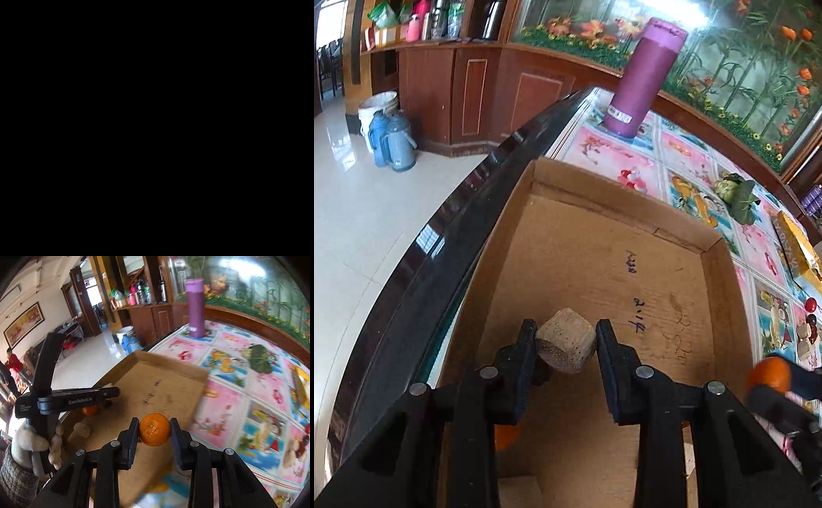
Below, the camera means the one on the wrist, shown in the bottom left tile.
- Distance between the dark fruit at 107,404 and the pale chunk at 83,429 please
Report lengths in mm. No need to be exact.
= 78
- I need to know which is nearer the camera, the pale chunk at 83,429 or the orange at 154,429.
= orange
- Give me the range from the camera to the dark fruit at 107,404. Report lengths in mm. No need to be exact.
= 246
